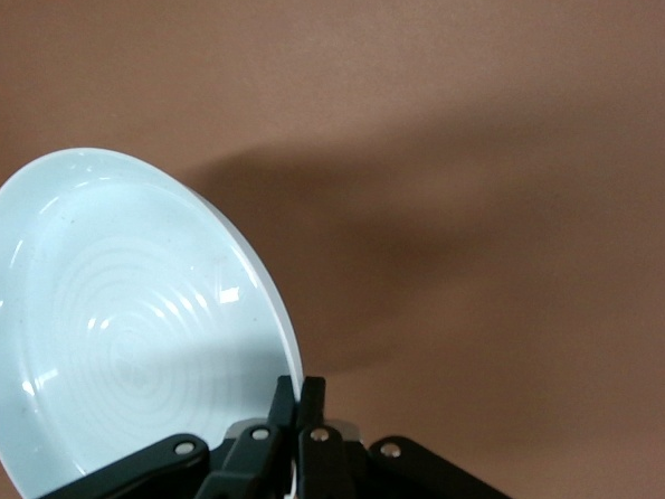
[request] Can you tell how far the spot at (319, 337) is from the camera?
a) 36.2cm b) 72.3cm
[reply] a
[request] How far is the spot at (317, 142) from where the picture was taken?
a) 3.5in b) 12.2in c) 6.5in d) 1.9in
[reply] b
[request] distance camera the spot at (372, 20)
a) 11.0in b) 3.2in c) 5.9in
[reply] a
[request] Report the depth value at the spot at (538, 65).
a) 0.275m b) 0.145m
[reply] a
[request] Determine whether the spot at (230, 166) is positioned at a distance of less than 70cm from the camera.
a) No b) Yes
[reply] b
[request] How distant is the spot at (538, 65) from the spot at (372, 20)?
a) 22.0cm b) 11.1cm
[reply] b
